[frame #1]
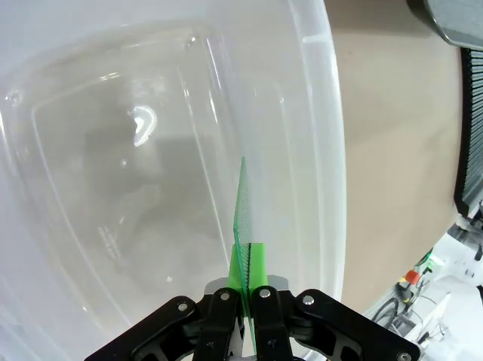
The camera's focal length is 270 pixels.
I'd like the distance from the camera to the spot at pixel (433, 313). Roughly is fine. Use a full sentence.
From where the picture was taken, the spot at pixel (433, 313) is about 0.95 metres away.

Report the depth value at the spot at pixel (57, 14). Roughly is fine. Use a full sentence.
The depth of the spot at pixel (57, 14) is 0.13 metres.

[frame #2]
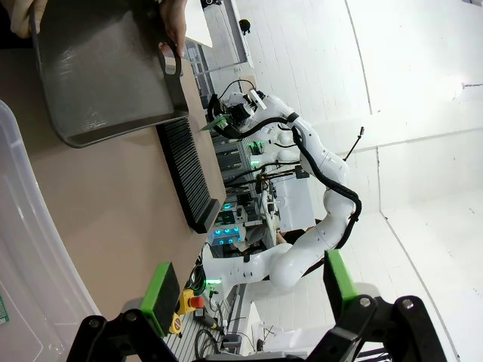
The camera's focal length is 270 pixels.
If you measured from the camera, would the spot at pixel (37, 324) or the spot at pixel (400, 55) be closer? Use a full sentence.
In the depth comparison of the spot at pixel (37, 324) and the spot at pixel (400, 55), the closer one is the spot at pixel (37, 324).

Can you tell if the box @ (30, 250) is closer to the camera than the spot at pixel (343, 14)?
yes

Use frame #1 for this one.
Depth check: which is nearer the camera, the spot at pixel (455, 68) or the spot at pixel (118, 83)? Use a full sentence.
Between the spot at pixel (455, 68) and the spot at pixel (118, 83), the one more in the foreground is the spot at pixel (118, 83).

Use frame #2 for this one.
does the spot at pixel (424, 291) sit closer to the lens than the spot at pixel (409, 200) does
yes

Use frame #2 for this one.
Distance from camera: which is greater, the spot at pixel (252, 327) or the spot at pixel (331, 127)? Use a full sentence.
Between the spot at pixel (252, 327) and the spot at pixel (331, 127), the object deeper in the scene is the spot at pixel (331, 127).

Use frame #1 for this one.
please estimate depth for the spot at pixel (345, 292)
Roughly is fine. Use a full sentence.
From where the picture was taken, the spot at pixel (345, 292) is about 0.37 metres away.

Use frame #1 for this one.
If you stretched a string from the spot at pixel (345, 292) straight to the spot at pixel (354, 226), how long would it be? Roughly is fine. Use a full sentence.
In the real scene, the spot at pixel (345, 292) and the spot at pixel (354, 226) are separated by 0.12 metres, point to point.

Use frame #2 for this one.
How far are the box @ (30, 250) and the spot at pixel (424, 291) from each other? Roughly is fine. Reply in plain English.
Straight-line distance, the box @ (30, 250) to the spot at pixel (424, 291): 3.79 metres.

